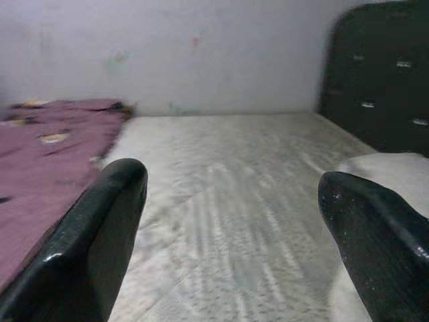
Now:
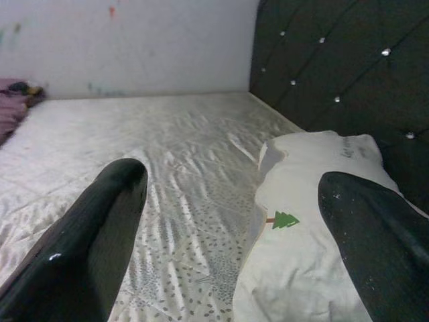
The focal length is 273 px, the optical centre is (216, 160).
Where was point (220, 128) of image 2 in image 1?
[292, 147]
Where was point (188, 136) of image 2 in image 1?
[263, 153]
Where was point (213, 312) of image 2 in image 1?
[310, 310]
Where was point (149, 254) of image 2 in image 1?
[245, 254]
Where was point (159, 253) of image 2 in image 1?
[253, 254]
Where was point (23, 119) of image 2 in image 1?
[119, 132]
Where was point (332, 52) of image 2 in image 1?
[414, 76]
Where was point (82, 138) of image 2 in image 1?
[170, 151]
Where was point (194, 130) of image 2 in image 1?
[268, 147]
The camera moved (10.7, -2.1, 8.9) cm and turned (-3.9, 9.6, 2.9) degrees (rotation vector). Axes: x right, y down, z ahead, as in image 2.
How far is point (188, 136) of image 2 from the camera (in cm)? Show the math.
Match in image 1: (263, 153)
Lens distortion: small
Without the rotation = (263, 153) rotated by (3.9, -9.6, -2.9) degrees = (216, 133)
Parallax in x = 216 - 188 = 28 px
Pixels from centre = 216 - 216 = 0 px
Depth = (focal length * move right - pixels from centre * move ahead) / parallax = (273 * 10.7 - 0 * 8.9) / 28 = (2921.1 - 0) / 28 = 2921.1 / 28 = 104.3 cm
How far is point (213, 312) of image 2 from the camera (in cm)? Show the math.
Match in image 1: (310, 310)
Lens distortion: small
Without the rotation = (310, 310) rotated by (3.9, -9.6, -2.9) degrees = (265, 277)
Parallax in x = 265 - 213 = 52 px
Pixels from centre = 265 - 216 = 49 px
Depth = (focal length * move right - pixels from centre * move ahead) / parallax = (273 * 10.7 - 49 * 8.9) / 52 = (2921.1 - 436.1) / 52 = 2485 / 52 = 47.8 cm
